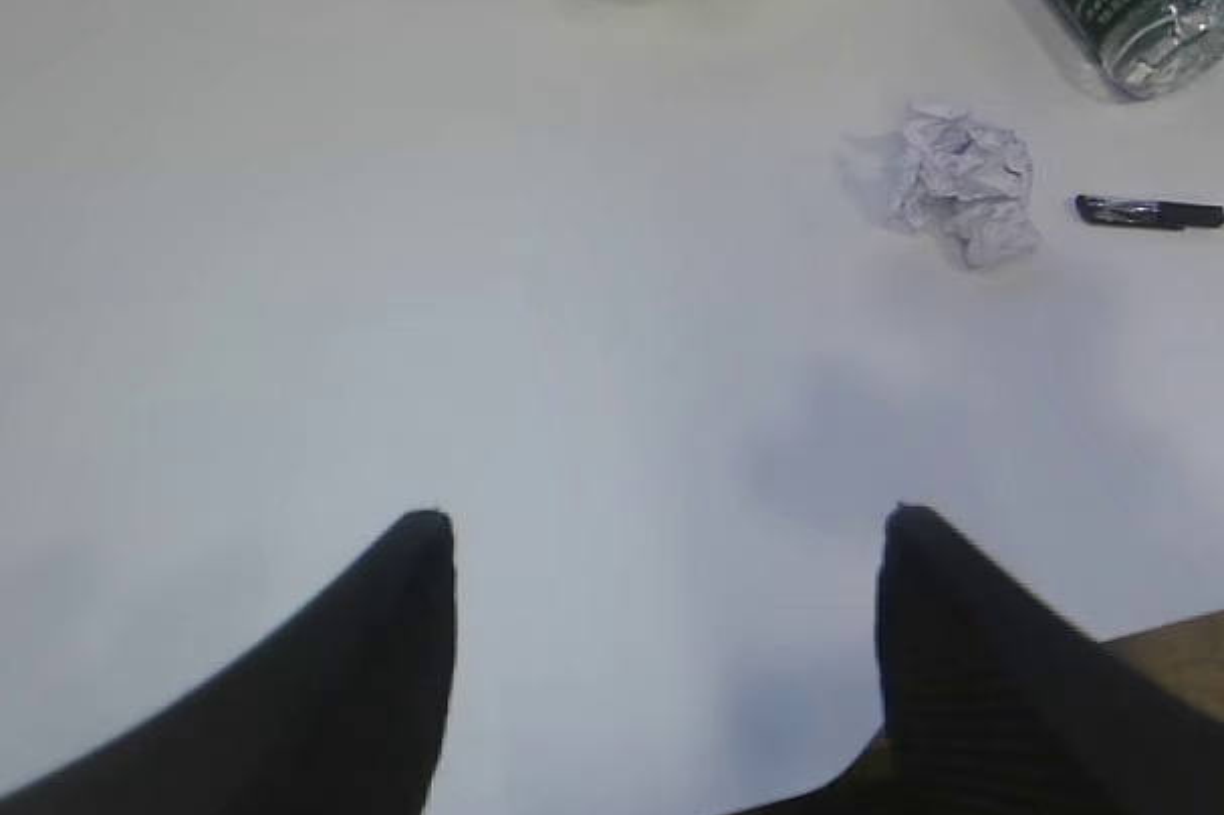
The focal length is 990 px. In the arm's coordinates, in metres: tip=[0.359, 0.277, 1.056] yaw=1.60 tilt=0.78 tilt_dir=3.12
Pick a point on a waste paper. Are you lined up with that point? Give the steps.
Waste paper: pixel (962, 188)
Going straight down, the gripper lands at: (619, 700)
Offset right in the picture ~ 0.150 m
Offset up in the picture ~ 0.215 m
Picture right, in the arm's axes = (cos(yaw), sin(yaw)) = (cos(1.60), sin(1.60)) = (-0.029, 1.000)
Picture up, in the arm's axes = (-sin(yaw), cos(yaw)) = (-1.000, -0.029)
Move = offset right * picture right + offset up * picture up = 0.150 * (-0.029, 1.000) + 0.215 * (-1.000, -0.029) = (-0.219, 0.144) m
Target = tip + move = (0.359, 0.277) + (-0.219, 0.144) = (0.140, 0.421) m
Distance to move = sqrt((-0.219)**2 + 0.144**2) = 0.262 m
Lined up (within 0.02 m)? 0.262 >= 0.02, so no
